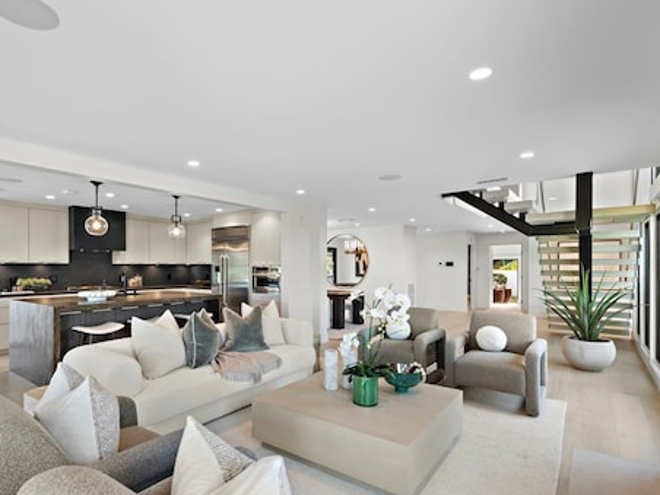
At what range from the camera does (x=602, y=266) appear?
7.33 m

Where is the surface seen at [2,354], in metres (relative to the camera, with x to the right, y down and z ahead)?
(-5.04, 1.64, 5.15)

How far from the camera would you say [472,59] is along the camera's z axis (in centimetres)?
215

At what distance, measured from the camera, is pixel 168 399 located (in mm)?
2671

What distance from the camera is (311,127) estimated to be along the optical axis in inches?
120

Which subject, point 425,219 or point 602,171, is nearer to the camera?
point 602,171

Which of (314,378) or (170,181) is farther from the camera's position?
(170,181)

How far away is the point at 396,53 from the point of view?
2.05 metres

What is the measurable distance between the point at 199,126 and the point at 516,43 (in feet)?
6.97

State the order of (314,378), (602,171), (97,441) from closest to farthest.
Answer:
(97,441), (314,378), (602,171)

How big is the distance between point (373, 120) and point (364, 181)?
6.81ft

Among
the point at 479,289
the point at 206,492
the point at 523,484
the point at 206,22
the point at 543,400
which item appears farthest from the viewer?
the point at 479,289

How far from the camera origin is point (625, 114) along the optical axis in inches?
119

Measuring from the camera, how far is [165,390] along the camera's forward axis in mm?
2690

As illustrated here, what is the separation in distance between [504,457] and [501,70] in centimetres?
252

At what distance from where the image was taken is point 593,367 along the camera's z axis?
16.3 feet

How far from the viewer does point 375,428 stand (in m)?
2.24

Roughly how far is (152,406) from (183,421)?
47 centimetres

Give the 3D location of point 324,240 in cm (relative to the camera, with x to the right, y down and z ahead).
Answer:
(-14, -11, 707)

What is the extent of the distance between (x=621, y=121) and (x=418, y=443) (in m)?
2.82

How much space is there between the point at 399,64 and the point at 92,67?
1691 mm

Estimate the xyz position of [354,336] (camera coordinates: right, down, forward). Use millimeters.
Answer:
(173, 722, 3021)
